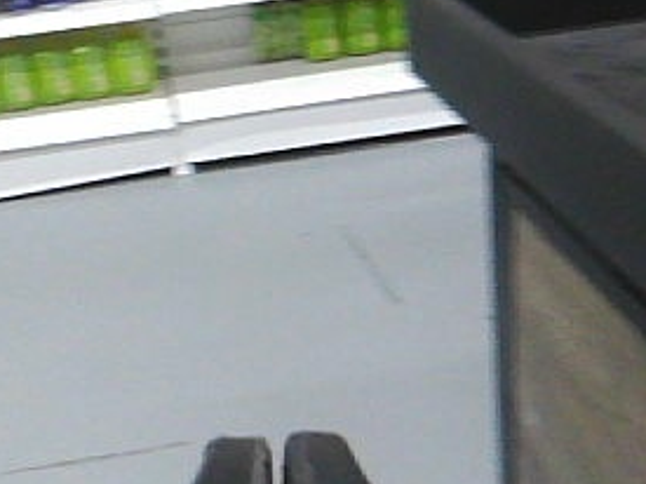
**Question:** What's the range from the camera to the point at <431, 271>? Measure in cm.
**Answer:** roughly 230.7 cm

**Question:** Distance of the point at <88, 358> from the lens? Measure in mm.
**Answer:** roughly 2102 mm

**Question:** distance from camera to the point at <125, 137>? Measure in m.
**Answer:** roughly 2.840 m

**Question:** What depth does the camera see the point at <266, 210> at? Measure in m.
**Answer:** roughly 2.658 m

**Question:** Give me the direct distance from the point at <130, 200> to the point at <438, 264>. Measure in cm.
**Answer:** roughly 83.8 cm

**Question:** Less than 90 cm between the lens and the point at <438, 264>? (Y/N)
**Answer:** N

